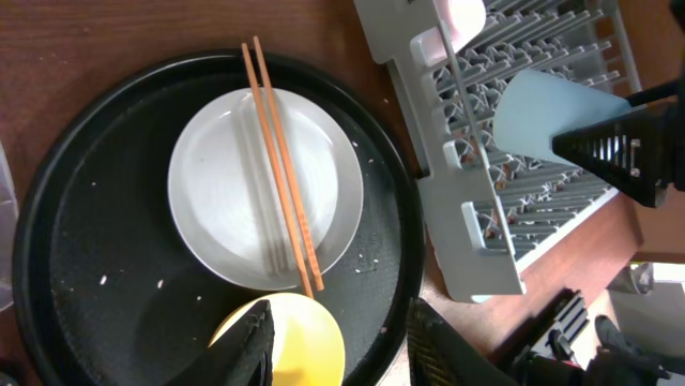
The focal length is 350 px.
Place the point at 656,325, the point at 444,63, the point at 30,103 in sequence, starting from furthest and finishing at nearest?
the point at 656,325
the point at 444,63
the point at 30,103

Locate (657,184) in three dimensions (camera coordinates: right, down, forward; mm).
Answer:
(201, -6, 219)

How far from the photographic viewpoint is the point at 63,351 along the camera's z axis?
242 mm

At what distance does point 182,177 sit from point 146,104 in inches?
2.69

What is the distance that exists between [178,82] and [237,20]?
0.10 metres

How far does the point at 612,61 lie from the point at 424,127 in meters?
0.48

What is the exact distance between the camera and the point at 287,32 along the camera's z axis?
1.234ft

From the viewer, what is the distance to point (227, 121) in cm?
32.2

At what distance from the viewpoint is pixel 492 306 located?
49.1 centimetres

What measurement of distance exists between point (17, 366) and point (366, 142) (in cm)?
35.0

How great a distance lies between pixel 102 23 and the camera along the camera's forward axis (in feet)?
0.94

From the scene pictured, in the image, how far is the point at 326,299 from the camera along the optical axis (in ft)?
1.18

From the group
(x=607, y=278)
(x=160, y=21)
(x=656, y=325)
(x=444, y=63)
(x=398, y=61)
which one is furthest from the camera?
(x=656, y=325)

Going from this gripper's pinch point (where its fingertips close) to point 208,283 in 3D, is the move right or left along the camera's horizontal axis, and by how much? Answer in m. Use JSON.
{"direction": "left", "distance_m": 0.116}

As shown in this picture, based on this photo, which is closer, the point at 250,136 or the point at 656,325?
the point at 250,136

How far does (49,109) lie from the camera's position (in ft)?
0.85

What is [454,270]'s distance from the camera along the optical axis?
43.0cm

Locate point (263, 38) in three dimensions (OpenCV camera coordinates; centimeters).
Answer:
(-8.3, -16.2, 36.1)

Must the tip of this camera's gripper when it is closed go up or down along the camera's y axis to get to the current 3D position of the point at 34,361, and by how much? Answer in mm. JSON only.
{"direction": "down", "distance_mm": 76}

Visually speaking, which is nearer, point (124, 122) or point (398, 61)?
point (124, 122)

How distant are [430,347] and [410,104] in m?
0.37

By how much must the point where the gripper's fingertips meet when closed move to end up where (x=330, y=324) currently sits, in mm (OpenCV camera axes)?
(-10, 81, 210)

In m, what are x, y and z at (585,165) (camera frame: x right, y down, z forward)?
(0.185, -0.022, 0.263)

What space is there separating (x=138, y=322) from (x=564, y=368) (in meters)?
0.48

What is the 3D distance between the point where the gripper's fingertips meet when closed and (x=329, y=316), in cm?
22.0

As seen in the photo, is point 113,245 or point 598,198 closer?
point 113,245

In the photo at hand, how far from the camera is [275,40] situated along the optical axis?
1.207 feet
